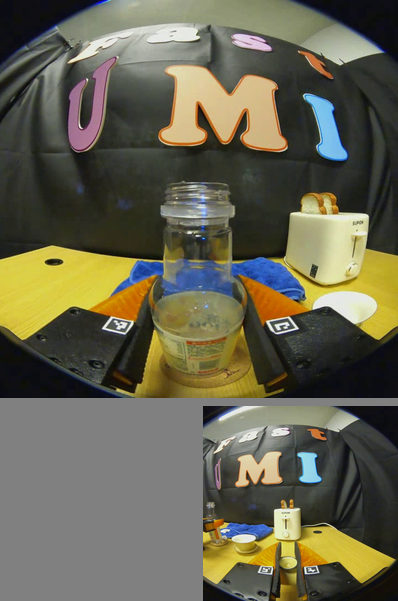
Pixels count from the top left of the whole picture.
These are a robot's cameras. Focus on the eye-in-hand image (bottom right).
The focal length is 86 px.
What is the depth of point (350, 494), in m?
0.54
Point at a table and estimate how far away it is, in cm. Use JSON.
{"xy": [346, 553], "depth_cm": 20.6}
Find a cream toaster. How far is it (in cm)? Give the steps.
Location: (287, 523)
Endpoints: (274, 522), (300, 522)
Apparent span = 300 - 274 = 26 px
True span ≈ 12.4 cm
Distance = focal length × true span / apparent span = 86 × 12.4 / 26 = 41.0 cm
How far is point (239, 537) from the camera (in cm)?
26.9
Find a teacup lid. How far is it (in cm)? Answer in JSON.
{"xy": [287, 562], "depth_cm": 9.8}
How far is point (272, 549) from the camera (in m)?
0.11
